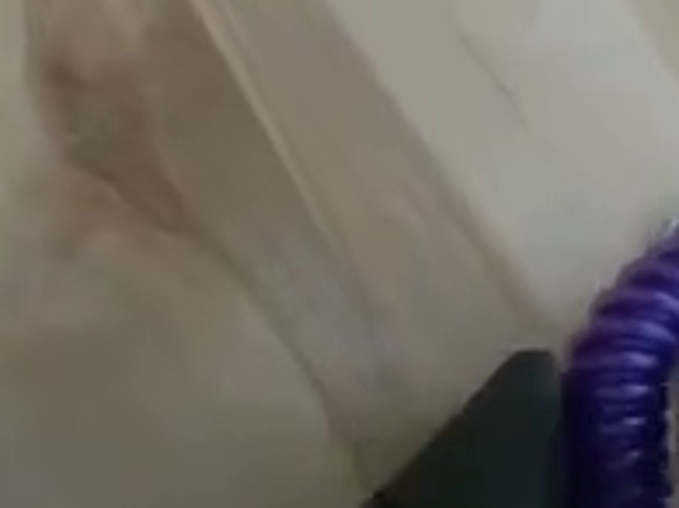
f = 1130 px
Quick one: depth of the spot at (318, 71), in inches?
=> About 4.2 in.
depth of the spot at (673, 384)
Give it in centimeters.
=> It's about 10.0 cm away.
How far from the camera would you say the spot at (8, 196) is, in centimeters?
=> It's roughly 10.1 cm from the lens.
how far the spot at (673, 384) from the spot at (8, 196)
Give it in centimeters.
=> About 6.0 cm, straight-line.
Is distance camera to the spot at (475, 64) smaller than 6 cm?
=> no
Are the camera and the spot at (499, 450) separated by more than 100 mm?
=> no
